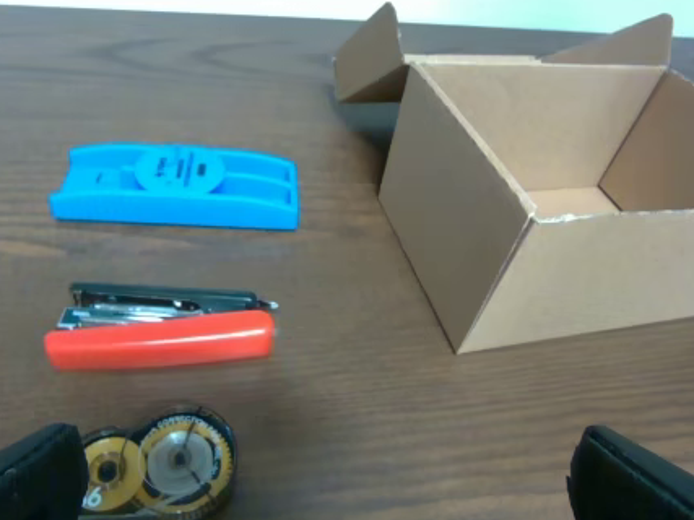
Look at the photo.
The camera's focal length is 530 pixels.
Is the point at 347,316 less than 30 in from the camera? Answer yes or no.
Yes
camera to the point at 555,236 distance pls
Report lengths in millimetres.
About 225 mm
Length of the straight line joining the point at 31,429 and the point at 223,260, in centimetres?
About 12.9 cm
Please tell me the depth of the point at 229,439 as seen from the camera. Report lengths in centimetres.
About 22.1 cm
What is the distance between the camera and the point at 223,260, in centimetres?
About 30.3 cm
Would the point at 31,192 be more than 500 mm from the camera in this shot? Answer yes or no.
No
